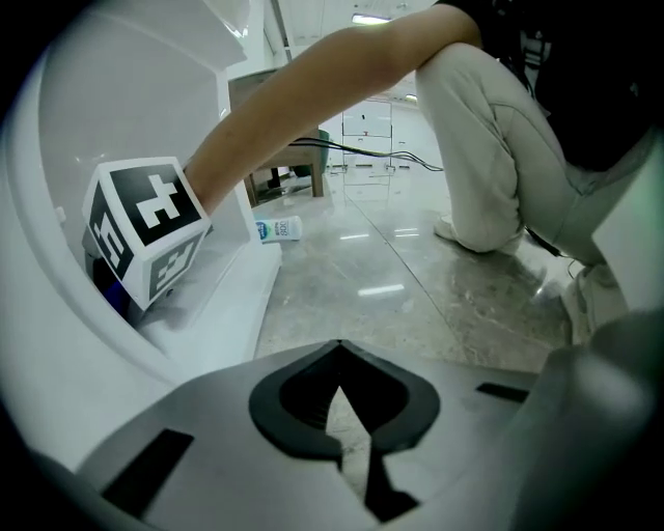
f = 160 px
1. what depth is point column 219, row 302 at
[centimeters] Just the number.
16.8
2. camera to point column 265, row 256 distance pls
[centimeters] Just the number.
27.4
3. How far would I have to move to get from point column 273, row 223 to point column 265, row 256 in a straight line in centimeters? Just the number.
16.3
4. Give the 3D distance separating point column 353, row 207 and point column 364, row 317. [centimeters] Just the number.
56.0
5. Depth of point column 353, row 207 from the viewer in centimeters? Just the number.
66.8
